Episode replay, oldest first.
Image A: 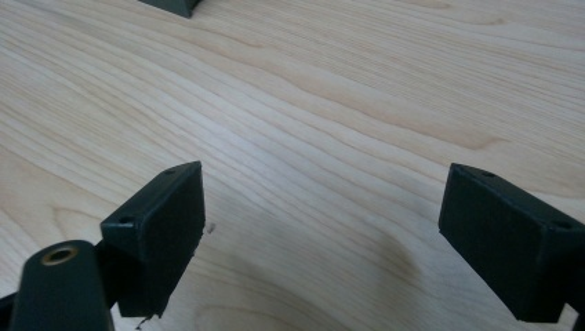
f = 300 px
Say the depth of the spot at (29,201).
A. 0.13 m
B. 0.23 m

A

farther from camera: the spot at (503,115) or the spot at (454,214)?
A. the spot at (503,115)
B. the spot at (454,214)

A

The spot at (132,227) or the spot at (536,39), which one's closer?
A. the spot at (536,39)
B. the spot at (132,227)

B

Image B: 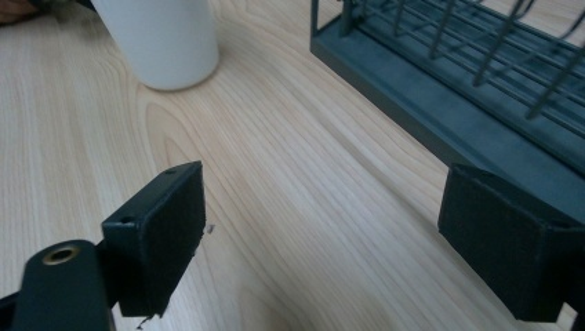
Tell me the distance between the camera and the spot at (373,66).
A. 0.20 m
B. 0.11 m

A

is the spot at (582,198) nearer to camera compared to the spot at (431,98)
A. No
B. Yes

B

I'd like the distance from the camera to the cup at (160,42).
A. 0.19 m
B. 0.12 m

A

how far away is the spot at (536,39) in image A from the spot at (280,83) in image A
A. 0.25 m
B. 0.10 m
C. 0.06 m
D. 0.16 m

D

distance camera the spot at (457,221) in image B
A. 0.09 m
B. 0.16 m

A

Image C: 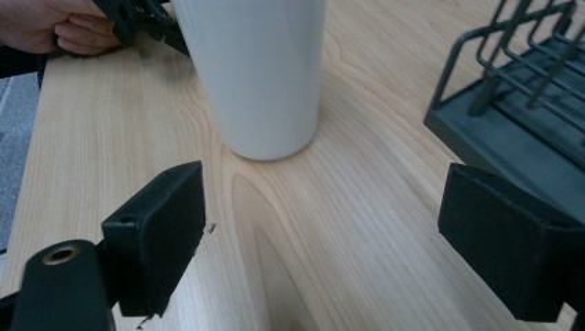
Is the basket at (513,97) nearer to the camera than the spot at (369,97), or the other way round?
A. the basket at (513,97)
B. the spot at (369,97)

A

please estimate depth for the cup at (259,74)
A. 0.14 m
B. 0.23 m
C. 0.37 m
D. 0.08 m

A

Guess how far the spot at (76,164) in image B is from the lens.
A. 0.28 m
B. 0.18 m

B

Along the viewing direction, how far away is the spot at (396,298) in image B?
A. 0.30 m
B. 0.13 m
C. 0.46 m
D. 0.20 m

B

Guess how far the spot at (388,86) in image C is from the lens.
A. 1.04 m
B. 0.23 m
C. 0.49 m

B

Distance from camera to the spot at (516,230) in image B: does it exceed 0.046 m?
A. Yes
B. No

A

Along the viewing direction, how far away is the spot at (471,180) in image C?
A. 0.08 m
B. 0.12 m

A

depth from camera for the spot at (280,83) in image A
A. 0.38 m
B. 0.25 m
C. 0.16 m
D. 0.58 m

C

